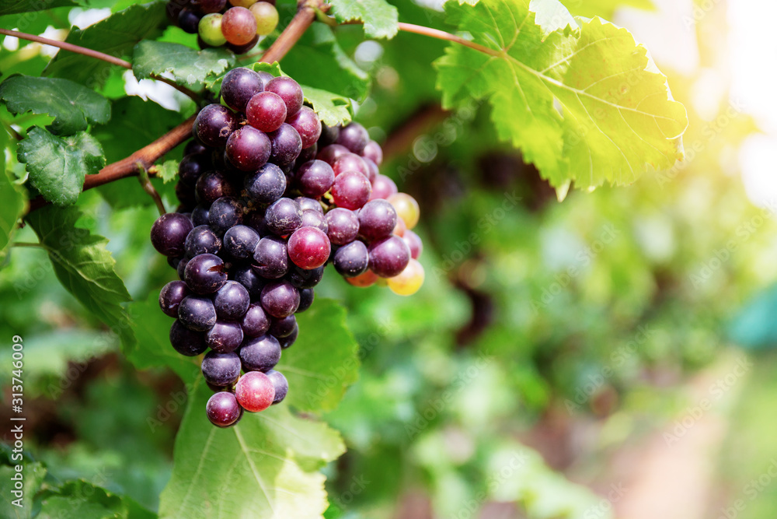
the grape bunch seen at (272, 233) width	117 millimeters
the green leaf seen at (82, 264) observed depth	331 millimeters
